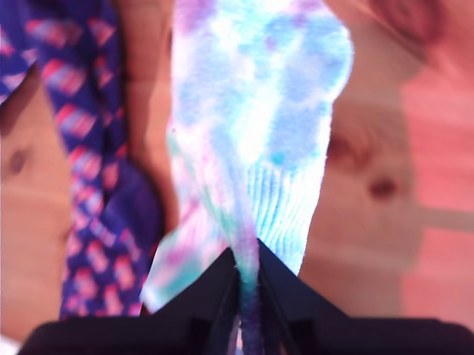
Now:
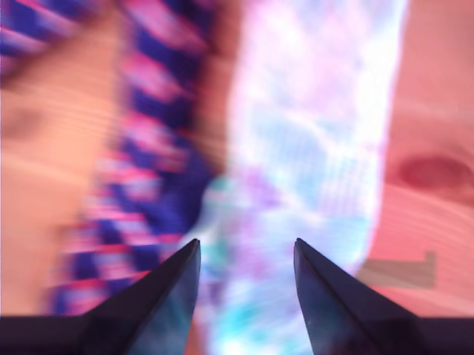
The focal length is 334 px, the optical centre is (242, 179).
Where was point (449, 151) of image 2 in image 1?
hidden
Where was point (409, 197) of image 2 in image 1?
hidden
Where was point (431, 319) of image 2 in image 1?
on the gripper
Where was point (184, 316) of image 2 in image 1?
on the gripper
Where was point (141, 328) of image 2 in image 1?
on the gripper
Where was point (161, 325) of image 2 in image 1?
on the gripper
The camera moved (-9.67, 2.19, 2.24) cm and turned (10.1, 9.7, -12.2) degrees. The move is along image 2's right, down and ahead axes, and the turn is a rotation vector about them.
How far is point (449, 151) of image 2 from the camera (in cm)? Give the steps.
Same point in image 1: hidden, so can't triangulate
Depth ≈ 17.3 cm
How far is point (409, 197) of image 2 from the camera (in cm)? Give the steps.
Same point in image 1: hidden, so can't triangulate
Depth ≈ 17.7 cm
